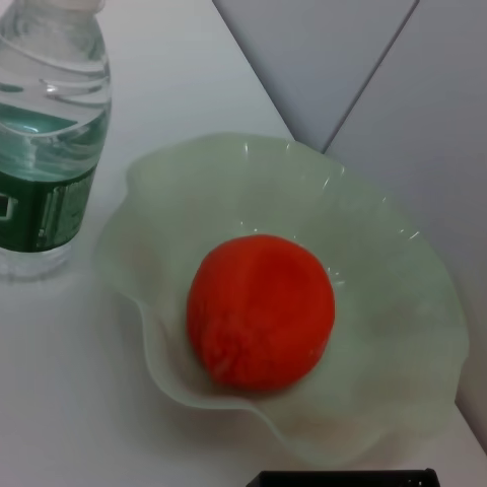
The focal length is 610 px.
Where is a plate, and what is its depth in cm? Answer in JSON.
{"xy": [386, 265], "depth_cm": 39.9}
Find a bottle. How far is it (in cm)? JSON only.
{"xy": [35, 141], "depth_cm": 26.4}
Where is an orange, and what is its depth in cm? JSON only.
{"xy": [262, 310], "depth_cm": 30.7}
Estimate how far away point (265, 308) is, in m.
0.308
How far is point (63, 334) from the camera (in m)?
0.325
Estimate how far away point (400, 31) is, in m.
0.424
